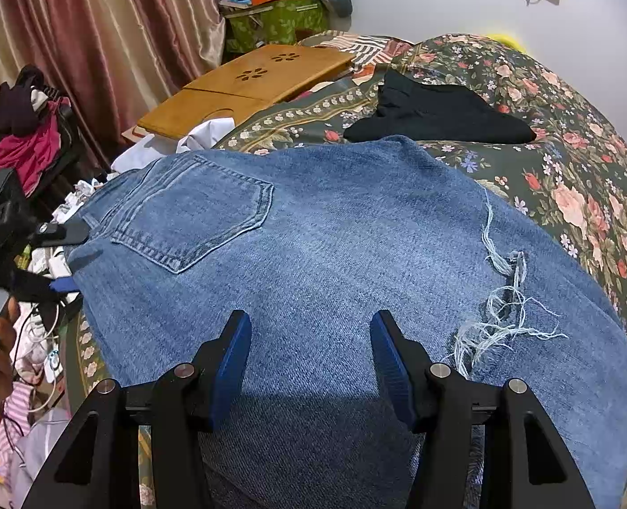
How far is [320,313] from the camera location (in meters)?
0.118

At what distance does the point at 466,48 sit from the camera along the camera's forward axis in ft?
1.446

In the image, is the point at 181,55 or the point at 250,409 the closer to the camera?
the point at 250,409

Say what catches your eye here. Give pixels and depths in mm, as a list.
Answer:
- jeans (338, 277): 129 mm

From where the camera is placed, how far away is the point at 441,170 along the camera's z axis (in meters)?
0.168

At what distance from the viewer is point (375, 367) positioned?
9.7cm

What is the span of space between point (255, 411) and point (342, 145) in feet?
0.621

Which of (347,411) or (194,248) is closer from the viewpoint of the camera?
(347,411)

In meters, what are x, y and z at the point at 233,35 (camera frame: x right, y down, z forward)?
(-0.459, -1.278, 1.179)

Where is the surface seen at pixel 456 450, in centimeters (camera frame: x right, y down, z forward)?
(3.1, 4.3, 4.3)

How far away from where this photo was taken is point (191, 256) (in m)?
0.156

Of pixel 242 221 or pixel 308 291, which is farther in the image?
pixel 242 221

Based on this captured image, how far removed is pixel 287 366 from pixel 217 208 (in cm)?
12.3

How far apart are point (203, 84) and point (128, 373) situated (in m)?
0.708

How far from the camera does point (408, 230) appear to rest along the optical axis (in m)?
0.146

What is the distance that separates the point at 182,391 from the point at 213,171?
0.192 meters

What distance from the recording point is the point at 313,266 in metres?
0.135

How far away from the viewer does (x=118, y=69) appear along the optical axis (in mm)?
867
